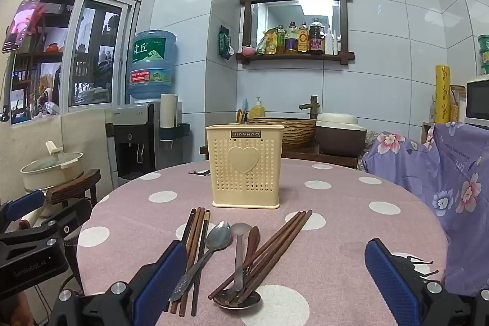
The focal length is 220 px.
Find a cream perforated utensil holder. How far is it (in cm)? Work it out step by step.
Position in the image: (243, 154)
Edges: (243, 207), (244, 124)
Apparent size = sqrt((244 - 243)^2 + (207 - 124)^2) = 83 px
Physical size: about 15.9 cm
Distance = focal length * physical size / apparent size = 220 * 15.9 / 83 = 42.1 cm
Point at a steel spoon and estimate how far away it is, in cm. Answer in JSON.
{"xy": [217, 240], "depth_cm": 29.8}
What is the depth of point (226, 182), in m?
0.414
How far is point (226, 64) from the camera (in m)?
1.259
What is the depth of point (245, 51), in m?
1.277
